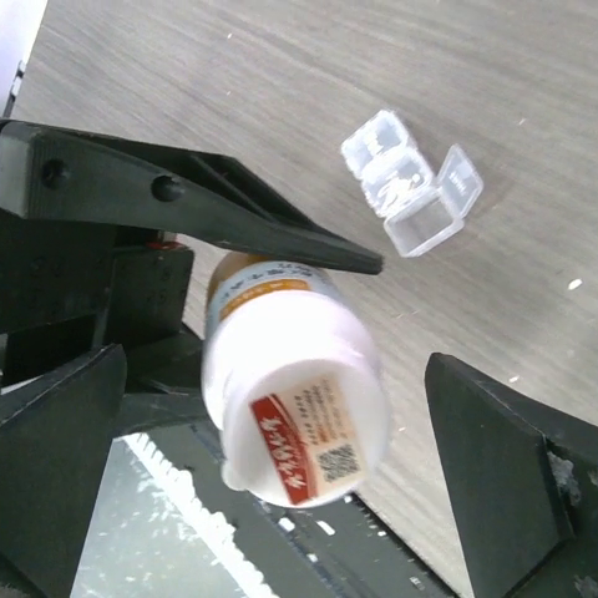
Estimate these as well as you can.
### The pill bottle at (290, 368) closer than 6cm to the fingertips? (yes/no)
Yes.

